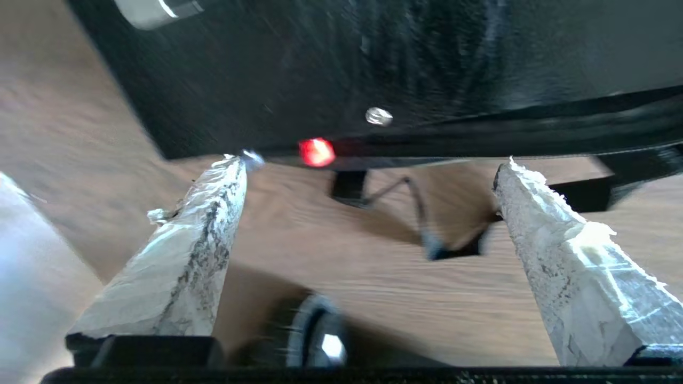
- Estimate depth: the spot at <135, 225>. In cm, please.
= 49.6
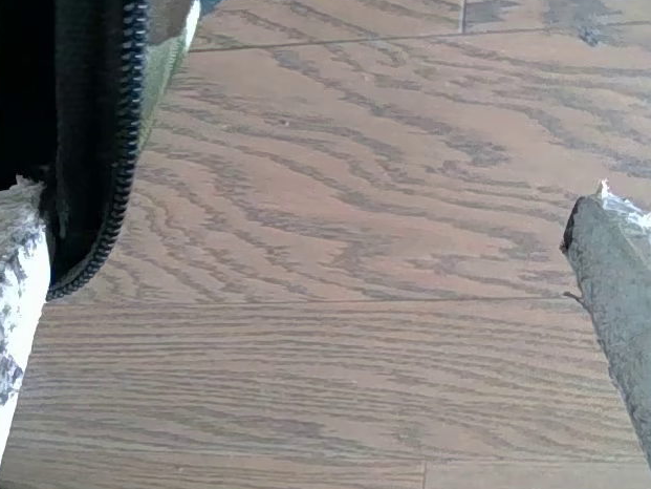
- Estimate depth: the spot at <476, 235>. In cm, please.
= 30.5
